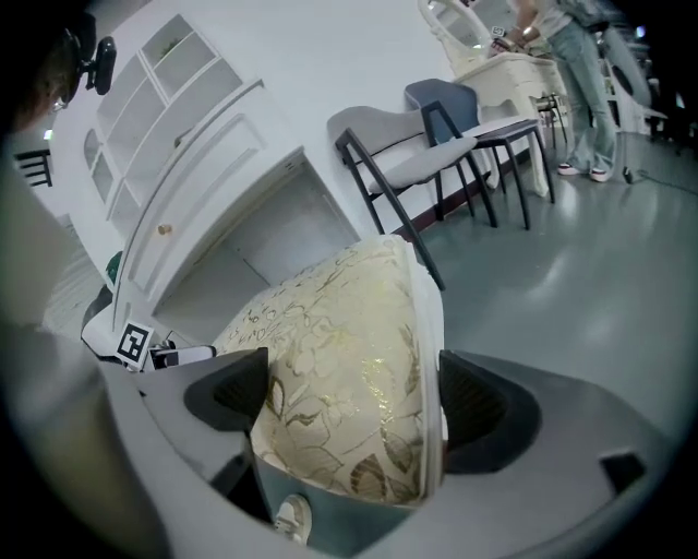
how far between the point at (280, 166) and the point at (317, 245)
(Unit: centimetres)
67.1 centimetres
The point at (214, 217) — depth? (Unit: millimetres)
243 millimetres
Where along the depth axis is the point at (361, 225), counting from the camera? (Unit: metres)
0.329 metres
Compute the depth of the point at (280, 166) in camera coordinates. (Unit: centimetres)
24.5 centimetres
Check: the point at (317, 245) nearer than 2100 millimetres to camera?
Yes
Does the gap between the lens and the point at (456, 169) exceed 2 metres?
No
